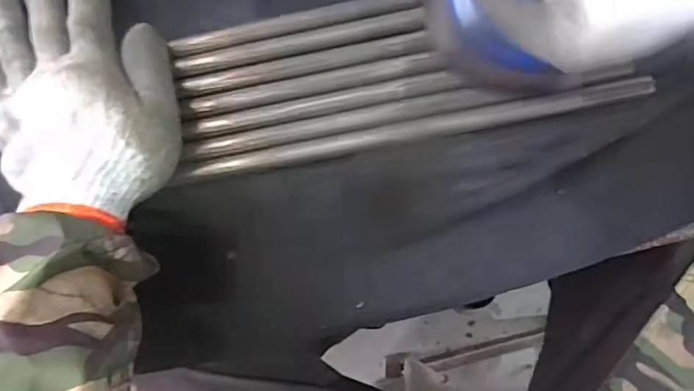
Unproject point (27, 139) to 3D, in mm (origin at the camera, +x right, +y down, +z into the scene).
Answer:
(-186, -33, 289)

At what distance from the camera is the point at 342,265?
0.325 metres

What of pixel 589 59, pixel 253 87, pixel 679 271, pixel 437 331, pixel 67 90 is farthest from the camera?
pixel 437 331

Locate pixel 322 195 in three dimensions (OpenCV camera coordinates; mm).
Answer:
(-16, 0, 326)

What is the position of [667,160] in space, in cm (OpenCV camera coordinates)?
(19.5, -2.1, 30.3)

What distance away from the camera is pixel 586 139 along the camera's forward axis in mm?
313

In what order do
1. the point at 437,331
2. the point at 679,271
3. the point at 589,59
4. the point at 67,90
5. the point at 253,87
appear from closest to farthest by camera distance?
the point at 589,59 → the point at 67,90 → the point at 253,87 → the point at 679,271 → the point at 437,331

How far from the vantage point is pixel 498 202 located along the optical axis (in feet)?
1.038

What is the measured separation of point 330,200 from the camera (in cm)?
32.6

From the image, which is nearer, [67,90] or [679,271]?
[67,90]

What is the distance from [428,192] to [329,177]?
6.5 cm

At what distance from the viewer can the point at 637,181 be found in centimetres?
30.7

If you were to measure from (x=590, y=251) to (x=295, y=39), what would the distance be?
22.9cm

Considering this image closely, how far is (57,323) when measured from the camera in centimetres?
22.7

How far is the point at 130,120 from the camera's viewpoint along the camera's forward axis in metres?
0.283

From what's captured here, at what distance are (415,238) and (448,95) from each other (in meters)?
0.095

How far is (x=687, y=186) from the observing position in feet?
0.991

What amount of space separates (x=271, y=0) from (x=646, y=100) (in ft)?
0.824

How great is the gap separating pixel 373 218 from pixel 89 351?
17.6cm

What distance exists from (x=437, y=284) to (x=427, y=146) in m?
0.089

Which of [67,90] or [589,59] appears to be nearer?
[589,59]

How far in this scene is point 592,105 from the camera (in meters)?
0.313
